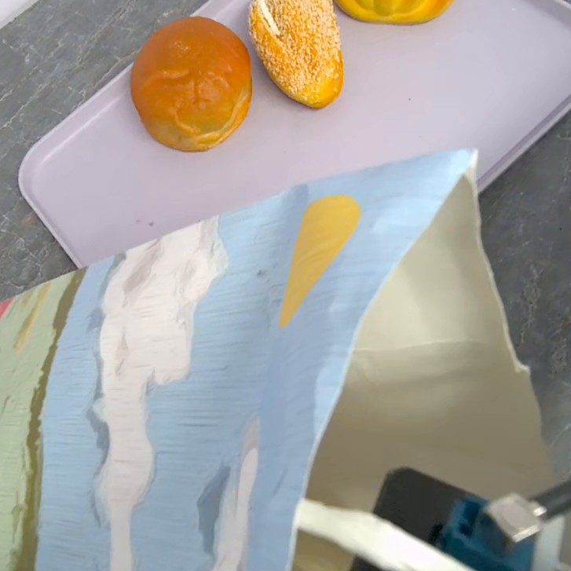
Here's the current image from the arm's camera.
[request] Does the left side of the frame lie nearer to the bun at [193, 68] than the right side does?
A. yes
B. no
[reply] A
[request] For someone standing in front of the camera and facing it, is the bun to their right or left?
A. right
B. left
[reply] A
